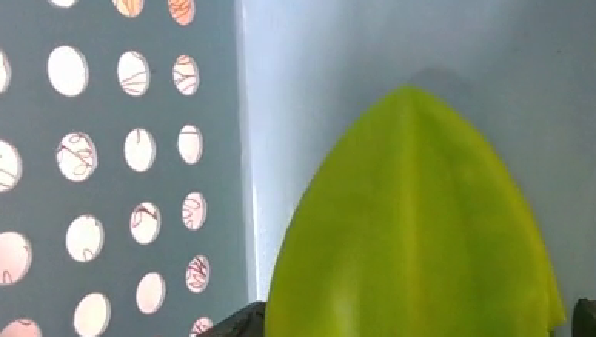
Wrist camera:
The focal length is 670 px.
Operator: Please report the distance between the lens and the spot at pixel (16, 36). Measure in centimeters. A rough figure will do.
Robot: 12 centimeters
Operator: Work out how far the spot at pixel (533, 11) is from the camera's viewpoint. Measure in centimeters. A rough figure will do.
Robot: 14 centimeters
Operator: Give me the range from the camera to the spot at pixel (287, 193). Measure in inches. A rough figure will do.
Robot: 7 inches
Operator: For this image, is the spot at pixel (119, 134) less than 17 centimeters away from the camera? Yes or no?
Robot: Yes
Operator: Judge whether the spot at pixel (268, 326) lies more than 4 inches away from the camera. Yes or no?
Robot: Yes
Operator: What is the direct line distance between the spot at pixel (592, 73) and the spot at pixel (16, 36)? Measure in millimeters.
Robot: 108 millimeters
